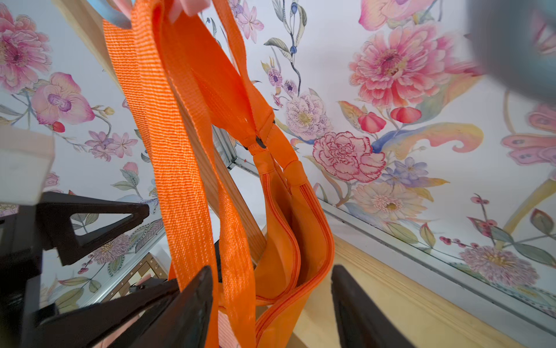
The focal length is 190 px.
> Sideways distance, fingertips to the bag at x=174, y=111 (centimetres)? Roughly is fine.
5 cm left.
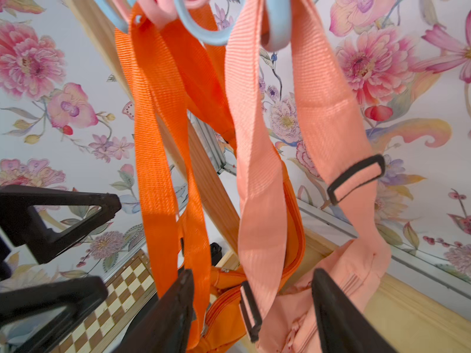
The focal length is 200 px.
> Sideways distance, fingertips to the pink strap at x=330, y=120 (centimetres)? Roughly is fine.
4 cm right.
